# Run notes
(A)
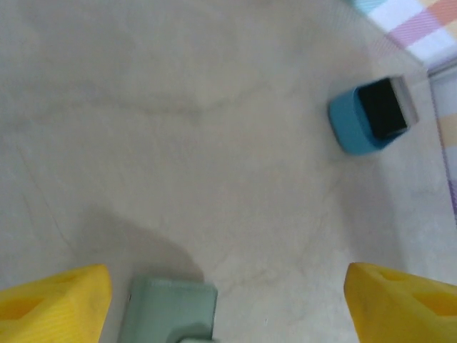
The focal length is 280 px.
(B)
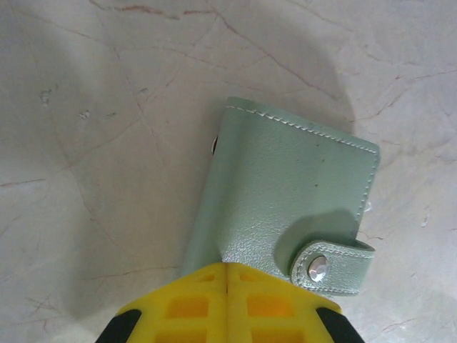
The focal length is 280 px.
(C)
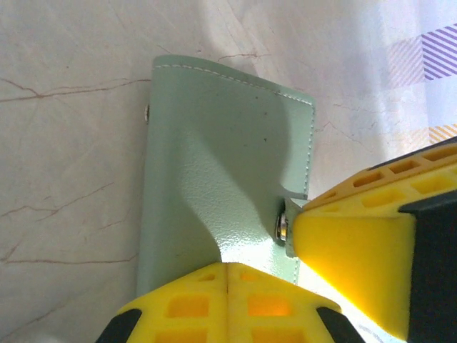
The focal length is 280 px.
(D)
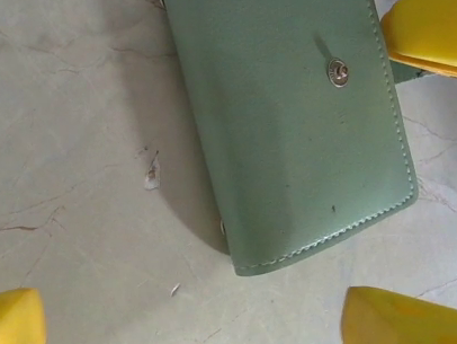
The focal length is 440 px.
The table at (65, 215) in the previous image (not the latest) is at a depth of 73 millimeters.
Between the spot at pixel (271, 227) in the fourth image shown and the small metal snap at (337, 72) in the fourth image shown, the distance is 54 millimeters.
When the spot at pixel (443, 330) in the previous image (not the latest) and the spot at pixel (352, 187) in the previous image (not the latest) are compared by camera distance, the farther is the spot at pixel (352, 187) in the previous image (not the latest).
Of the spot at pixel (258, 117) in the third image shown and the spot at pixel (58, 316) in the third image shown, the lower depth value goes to the spot at pixel (58, 316) in the third image shown.
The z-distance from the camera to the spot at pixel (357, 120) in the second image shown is 123 millimeters.
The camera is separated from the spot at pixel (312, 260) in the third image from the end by 105 millimeters.
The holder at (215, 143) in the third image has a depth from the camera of 87 millimeters.
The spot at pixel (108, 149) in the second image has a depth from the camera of 83 millimeters.
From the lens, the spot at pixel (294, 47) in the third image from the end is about 102 millimeters away.
